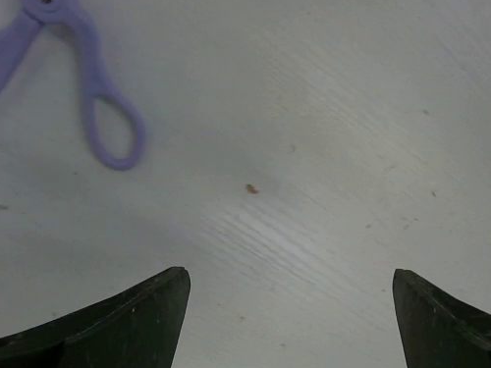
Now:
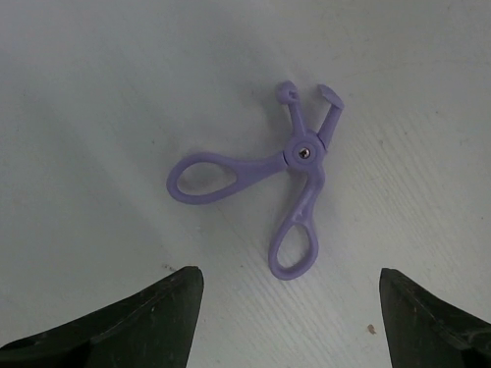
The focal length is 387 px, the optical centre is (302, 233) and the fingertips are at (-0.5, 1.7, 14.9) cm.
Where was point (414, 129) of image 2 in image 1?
out of view
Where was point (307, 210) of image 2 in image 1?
[99, 73]
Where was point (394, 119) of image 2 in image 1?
out of view
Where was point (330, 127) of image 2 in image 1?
out of view
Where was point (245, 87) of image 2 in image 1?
out of view
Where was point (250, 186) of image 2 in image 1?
[18, 71]
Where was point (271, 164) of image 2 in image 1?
[17, 28]
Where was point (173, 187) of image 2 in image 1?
out of view
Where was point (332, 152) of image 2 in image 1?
out of view
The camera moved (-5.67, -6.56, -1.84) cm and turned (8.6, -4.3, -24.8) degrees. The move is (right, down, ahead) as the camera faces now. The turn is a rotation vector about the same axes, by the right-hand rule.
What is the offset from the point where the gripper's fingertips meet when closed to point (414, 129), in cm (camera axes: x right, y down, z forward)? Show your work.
Match in image 1: out of view, so can't triangulate
Depth ≈ 18.9 cm
Right of the camera = (x - centre x) * depth / focal length = (414 - 302) * 18.9 / 387 = 5.5 cm
Down from the camera = (y - centre y) * depth / focal length = (129 - 233) * 18.9 / 387 = -5.1 cm
From the fingertips = (right, down, depth) - fingertips = (5.5, -5.1, 18.9) - (-0.5, 1.7, 14.9) = (6.0, -6.8, 4.0) cm
Between the fingers? no
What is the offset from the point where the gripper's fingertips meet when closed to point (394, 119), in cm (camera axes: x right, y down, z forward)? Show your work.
Match in image 1: out of view, so can't triangulate
Depth ≈ 18.8 cm
Right of the camera = (x - centre x) * depth / focal length = (394 - 302) * 18.8 / 387 = 4.5 cm
Down from the camera = (y - centre y) * depth / focal length = (119 - 233) * 18.8 / 387 = -5.5 cm
From the fingertips = (right, down, depth) - fingertips = (4.5, -5.5, 18.8) - (-0.5, 1.7, 14.9) = (5.0, -7.2, 3.9) cm
Between the fingers? no
